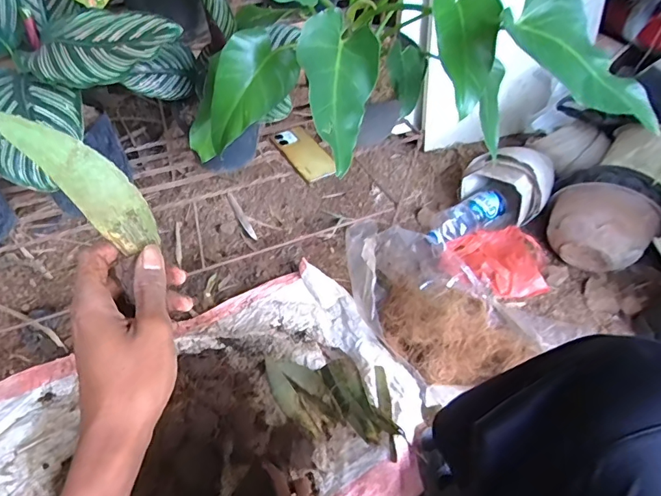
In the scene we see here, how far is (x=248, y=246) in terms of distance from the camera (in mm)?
1115

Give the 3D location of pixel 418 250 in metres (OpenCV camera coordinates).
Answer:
(0.200, 0.005, 1.109)

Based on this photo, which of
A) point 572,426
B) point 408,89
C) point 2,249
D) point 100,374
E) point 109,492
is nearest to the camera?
point 109,492

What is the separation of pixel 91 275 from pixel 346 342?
0.708 metres

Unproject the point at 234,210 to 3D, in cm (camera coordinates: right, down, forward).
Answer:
(-26.9, -10.2, 120.6)

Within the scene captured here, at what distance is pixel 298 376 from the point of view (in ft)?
2.853

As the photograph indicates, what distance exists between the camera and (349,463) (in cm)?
78.0

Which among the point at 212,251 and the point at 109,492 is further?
the point at 212,251

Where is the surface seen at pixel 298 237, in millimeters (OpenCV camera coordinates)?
(-90, -27, 1158)

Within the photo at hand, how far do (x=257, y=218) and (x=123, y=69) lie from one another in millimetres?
730

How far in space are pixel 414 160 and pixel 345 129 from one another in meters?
0.903

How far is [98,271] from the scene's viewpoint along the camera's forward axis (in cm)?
27.8

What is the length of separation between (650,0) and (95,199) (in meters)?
1.742

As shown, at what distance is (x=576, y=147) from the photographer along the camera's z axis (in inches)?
50.74

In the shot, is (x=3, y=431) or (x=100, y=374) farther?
(x=3, y=431)

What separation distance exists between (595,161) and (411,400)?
851 mm

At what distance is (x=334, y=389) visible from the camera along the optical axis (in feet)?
2.743

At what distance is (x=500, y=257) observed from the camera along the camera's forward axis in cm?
114.6

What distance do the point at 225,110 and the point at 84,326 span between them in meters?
0.444

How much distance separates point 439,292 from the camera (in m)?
0.860

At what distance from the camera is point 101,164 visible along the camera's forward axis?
284 mm

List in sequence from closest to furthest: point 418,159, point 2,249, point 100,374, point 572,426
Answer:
point 100,374
point 572,426
point 2,249
point 418,159

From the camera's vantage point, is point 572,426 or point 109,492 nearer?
point 109,492
